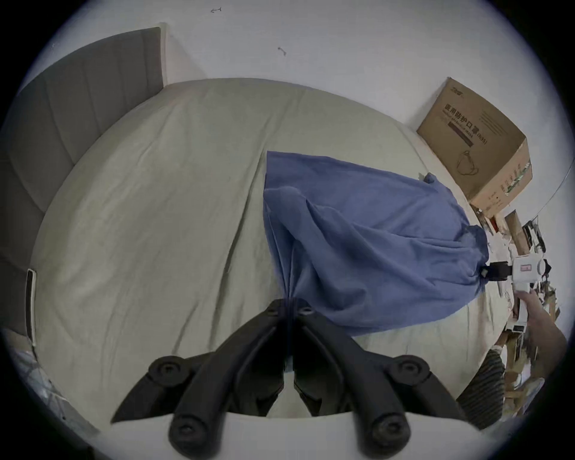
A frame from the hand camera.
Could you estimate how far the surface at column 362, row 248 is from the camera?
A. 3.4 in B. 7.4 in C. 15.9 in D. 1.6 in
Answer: B
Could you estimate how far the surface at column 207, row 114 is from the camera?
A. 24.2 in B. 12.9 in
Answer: B
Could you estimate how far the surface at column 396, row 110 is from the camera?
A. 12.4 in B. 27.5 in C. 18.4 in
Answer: B
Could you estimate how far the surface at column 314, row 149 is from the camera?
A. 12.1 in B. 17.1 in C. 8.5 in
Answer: A
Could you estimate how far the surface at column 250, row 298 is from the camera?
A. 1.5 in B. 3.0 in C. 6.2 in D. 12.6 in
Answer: C
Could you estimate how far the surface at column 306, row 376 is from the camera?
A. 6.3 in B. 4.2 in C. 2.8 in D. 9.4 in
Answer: C
